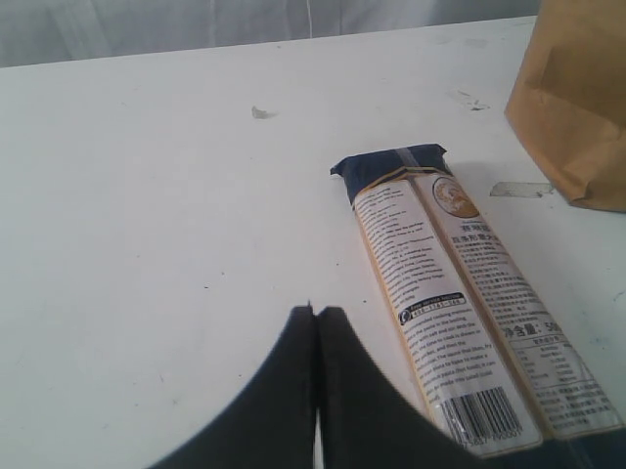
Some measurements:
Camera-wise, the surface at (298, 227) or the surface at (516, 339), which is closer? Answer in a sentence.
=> Between the surface at (298, 227) and the surface at (516, 339), the one that comes first in depth is the surface at (516, 339).
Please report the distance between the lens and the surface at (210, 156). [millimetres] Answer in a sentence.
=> Relative to the camera, the surface at (210, 156) sits at a depth of 453 mm.
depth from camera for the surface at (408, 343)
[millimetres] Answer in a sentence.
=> The surface at (408, 343) lies at roughly 261 mm from the camera.
